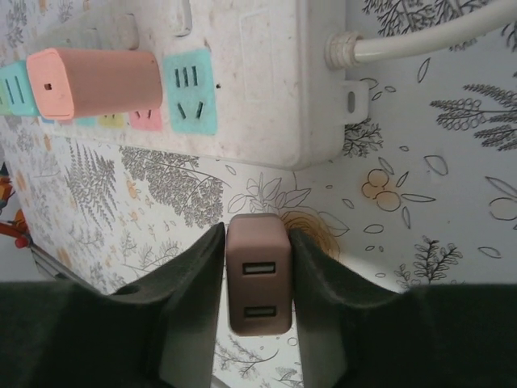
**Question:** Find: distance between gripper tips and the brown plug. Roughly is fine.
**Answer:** 0.03 meters

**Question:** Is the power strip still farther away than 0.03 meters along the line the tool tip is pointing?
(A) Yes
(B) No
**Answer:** (B)

